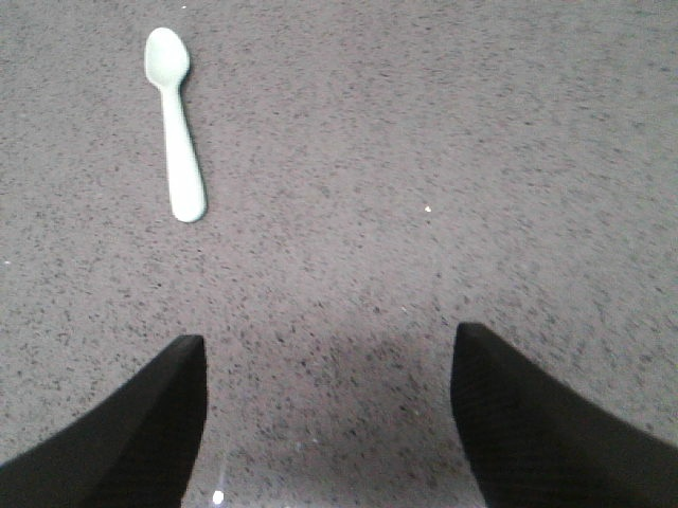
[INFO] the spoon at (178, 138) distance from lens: 0.36 metres
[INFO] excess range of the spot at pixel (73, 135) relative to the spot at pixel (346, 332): 0.08 metres
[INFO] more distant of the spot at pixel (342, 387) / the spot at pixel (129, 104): The spot at pixel (129, 104)
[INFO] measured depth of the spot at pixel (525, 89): 0.35 metres
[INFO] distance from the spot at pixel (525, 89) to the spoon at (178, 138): 0.23 metres
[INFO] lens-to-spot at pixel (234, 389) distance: 0.29 metres
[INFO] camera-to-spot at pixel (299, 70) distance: 0.38 metres
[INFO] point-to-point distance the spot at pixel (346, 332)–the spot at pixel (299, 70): 0.20 metres
